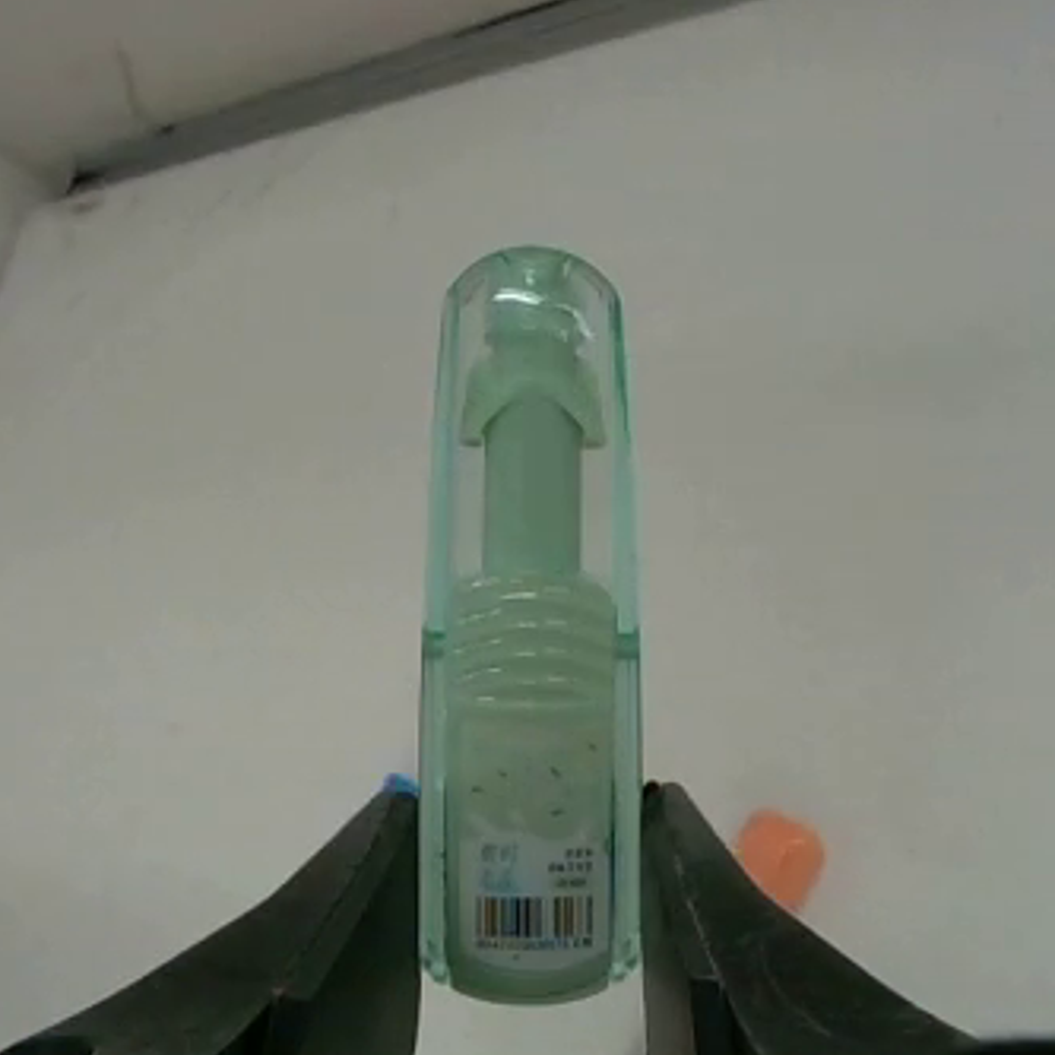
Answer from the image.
In the real world, how long is the pale green highlighter near (x=527, y=701)?
My estimate is 8.6cm.

What width must the gripper clear to close on the pale green highlighter near (x=527, y=701)?
I'd put it at 2.5cm.

Seen from the camera, which is farther off, the orange highlighter near (x=780, y=850) or the pale green highlighter near (x=527, y=701)?
The orange highlighter is farther.

